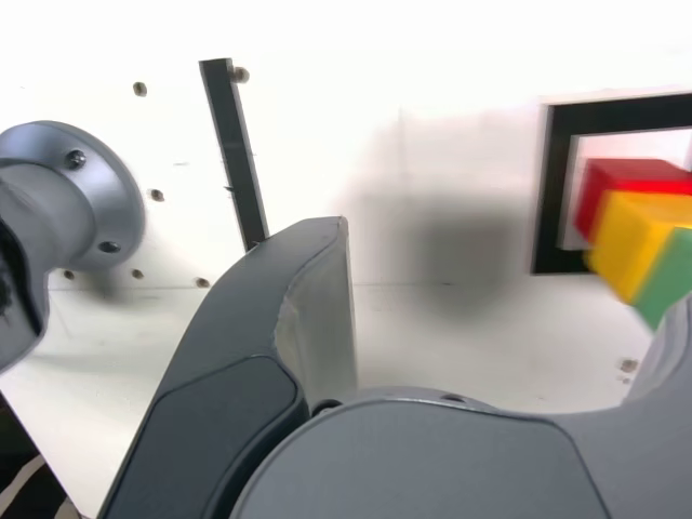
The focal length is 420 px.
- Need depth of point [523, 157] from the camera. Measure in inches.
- 9.4 in.
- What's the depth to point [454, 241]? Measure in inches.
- 10.6 in.
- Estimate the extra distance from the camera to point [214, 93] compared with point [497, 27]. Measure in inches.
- 1.3 in.
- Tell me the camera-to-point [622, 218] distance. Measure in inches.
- 7.6 in.
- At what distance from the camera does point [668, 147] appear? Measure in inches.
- 8.9 in.
